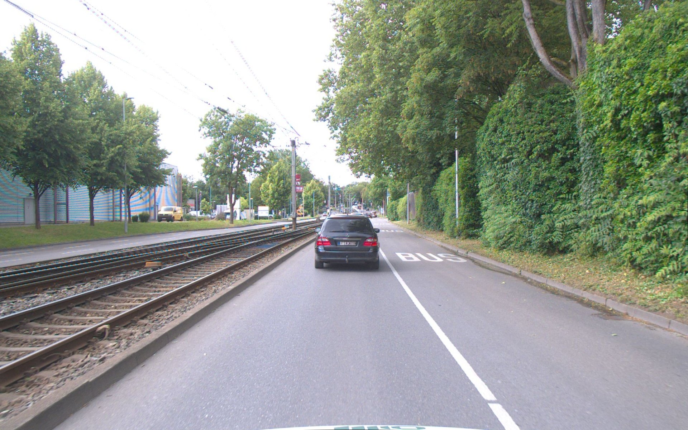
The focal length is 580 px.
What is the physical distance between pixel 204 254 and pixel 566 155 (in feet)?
40.7

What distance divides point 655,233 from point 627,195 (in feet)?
3.34

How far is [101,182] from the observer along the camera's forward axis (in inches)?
1925

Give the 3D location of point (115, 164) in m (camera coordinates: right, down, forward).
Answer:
(-19.78, -3.78, 48.78)

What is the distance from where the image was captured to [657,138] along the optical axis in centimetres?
987

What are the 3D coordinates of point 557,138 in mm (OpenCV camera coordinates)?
(5884, -1955, 16359)

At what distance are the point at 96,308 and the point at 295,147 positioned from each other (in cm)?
4275

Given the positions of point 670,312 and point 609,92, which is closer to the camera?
point 670,312

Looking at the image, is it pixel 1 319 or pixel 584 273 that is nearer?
pixel 1 319

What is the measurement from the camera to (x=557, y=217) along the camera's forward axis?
16.6 metres

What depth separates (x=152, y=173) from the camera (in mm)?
58213

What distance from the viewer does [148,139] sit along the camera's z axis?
58479 millimetres

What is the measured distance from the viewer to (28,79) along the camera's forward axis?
39.0 metres

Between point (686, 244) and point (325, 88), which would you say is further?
point (325, 88)

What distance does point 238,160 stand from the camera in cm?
7391

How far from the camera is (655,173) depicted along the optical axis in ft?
32.7

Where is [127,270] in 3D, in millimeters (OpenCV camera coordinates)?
(-5683, 1445, 14816)

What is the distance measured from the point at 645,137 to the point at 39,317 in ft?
33.2

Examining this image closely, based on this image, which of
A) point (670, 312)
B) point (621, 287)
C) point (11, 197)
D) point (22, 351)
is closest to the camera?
point (22, 351)

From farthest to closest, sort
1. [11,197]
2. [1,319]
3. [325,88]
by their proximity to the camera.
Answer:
[11,197], [325,88], [1,319]

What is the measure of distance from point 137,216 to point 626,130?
5903cm

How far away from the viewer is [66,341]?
6.20m

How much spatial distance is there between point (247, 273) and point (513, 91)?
32.4 feet
